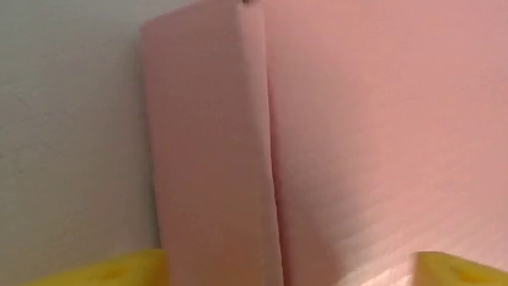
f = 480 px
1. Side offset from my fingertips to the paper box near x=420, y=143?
right by 1.2 in
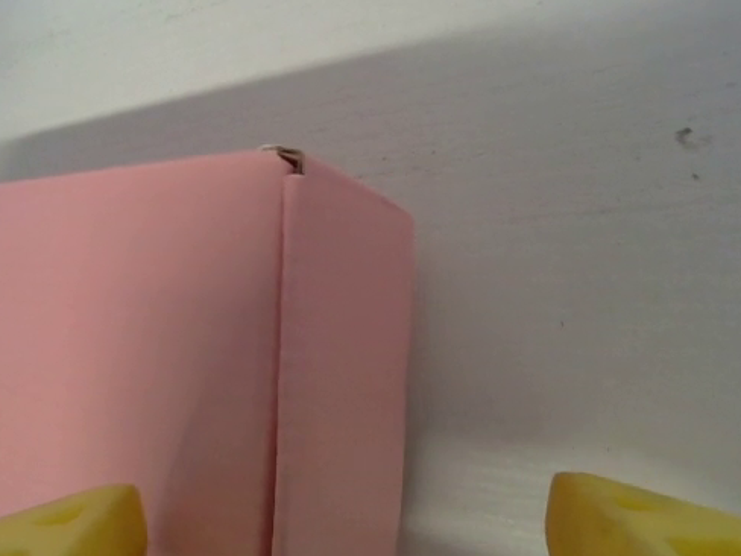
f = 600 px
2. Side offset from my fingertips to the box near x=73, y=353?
left by 2.0 in
